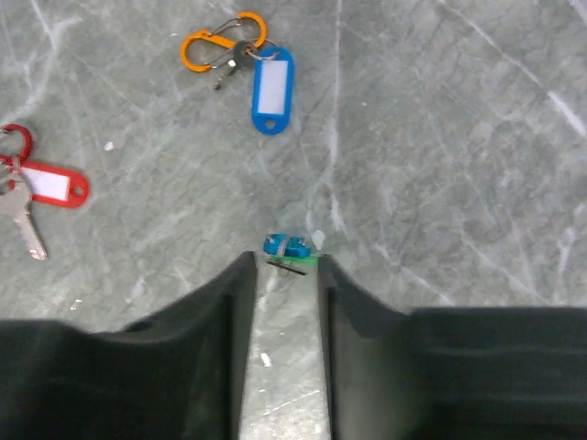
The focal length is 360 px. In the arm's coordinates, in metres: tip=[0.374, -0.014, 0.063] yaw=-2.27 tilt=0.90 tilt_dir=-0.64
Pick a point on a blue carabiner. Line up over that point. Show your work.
Blue carabiner: pixel (291, 248)
Where the gripper would land: (298, 252)
Error right in the picture ≈ -0.004 m
Error up in the picture ≈ 0.002 m
Picture right, in the arm's axes = (cos(yaw), sin(yaw)) = (cos(-2.27), sin(-2.27)) = (-0.644, -0.765)
Picture up, in the arm's axes = (-sin(yaw), cos(yaw)) = (0.765, -0.644)
Move = error right × picture right + error up × picture up = -0.004 × (-0.644, -0.765) + 0.002 × (0.765, -0.644) = (0.004, 0.002) m
Target = tip + move = (0.374, -0.014) + (0.004, 0.002) = (0.378, -0.012) m
Length of the move = √(0.004² + 0.002²) = 0.004 m
Lined up already (within 0.02 m)? 0.004 < 0.02, so yes
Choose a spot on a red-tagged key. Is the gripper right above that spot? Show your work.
Red-tagged key: pixel (50, 183)
Where the gripper would land: (298, 252)
Error right in the picture ≈ -0.147 m
Error up in the picture ≈ 0.036 m
Picture right, in the arm's axes = (cos(yaw), sin(yaw)) = (cos(-2.27), sin(-2.27)) = (-0.644, -0.765)
Picture up, in the arm's axes = (-sin(yaw), cos(yaw)) = (0.765, -0.644)
Move = error right × picture right + error up × picture up = -0.147 × (-0.644, -0.765) + 0.036 × (0.765, -0.644) = (0.122, 0.089) m
Target = tip + move = (0.374, -0.014) + (0.122, 0.089) = (0.496, 0.075) m
Length of the move = √(0.122² + 0.089²) = 0.151 m
Lined up (within 0.02 m)? 0.151 ≥ 0.02, so no
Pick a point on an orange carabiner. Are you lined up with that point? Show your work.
Orange carabiner: pixel (220, 40)
Where the gripper would land: (298, 252)
Error right in the picture ≈ -0.047 m
Error up in the picture ≈ 0.118 m
Picture right, in the arm's axes = (cos(yaw), sin(yaw)) = (cos(-2.27), sin(-2.27)) = (-0.644, -0.765)
Picture up, in the arm's axes = (-sin(yaw), cos(yaw)) = (0.765, -0.644)
Move = error right × picture right + error up × picture up = -0.047 × (-0.644, -0.765) + 0.118 × (0.765, -0.644) = (0.121, -0.040) m
Target = tip + move = (0.374, -0.014) + (0.121, -0.040) = (0.495, -0.054) m
Length of the move = √(0.121² + (-0.040)²) = 0.127 m
Lined up (within 0.02 m)? 0.127 ≥ 0.02, so no
